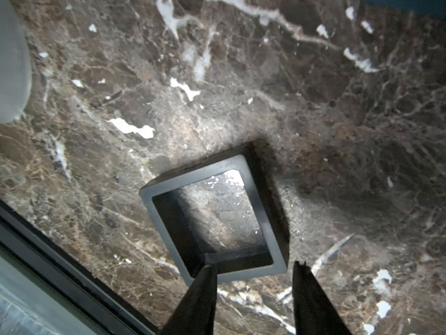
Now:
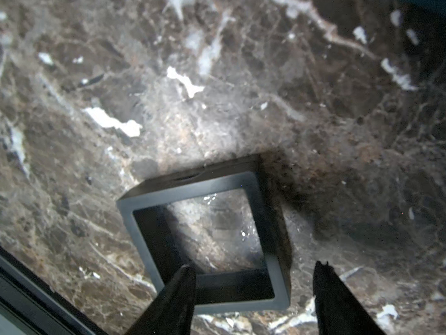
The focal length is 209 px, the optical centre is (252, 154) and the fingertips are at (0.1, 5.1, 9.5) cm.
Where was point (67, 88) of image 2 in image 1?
[95, 105]
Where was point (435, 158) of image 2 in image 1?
[403, 129]
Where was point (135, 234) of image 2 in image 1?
[155, 218]
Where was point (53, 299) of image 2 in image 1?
[95, 284]
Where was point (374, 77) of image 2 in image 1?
[339, 65]
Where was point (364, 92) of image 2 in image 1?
[332, 79]
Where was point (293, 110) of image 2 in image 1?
[274, 102]
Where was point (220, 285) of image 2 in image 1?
[230, 260]
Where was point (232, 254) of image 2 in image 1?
[238, 233]
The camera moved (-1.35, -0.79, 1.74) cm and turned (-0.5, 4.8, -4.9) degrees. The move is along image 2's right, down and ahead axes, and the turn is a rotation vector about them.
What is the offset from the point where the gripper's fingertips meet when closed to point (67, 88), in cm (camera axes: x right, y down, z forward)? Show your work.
Match in image 1: (95, 105)
Lens distortion: small
Without the rotation = (95, 105) rotated by (0.5, -4.8, 4.9) degrees = (71, 85)
Shift in x = 71 − 67 = 4 px, too small to triangulate
Estimated depth ≈ 10.7 cm
Right of the camera ≈ -9.5 cm
Down from the camera ≈ -3.1 cm
Offset = (right, down, depth) − fingertips = (-9.5, -3.1, 10.7) − (0.1, 5.1, 9.5) = (-9.6, -8.2, 1.2) cm
Between the fingers? no
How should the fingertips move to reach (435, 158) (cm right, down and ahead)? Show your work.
Match in image 1: (403, 129)
Lens distortion: small
Without the rotation = (403, 129) rotated by (0.5, -4.8, 4.9) degrees = (379, 140)
Shift in x = 379 − 435 = -56 px
Pixels from centre = 379 − 252 = 127 px
Depth = (focal length × move right − pixels from centre × move ahead) ÷ shift = (209 × (-1.35) − 127 × 1.74) ÷ (-56) = (-282.15 − 220.98) ÷ (-56) = -503.13 ÷ (-56) = 9.0 cm
Right of the camera = (x − centre x) × depth ÷ focal length = (435 − 252) × 9.0 ÷ 209 = 7.9 cm
Down from the camera = (y − centre y) × depth ÷ focal length = (158 − 154) × 9.0 ÷ 209 = 0.2 cm
Offset = (right, down, depth) − fingertips = (7.9, 0.2, 9.0) − (0.1, 5.1, 9.5) = (7.8, -4.9, -0.5) cm
Between the fingers? no
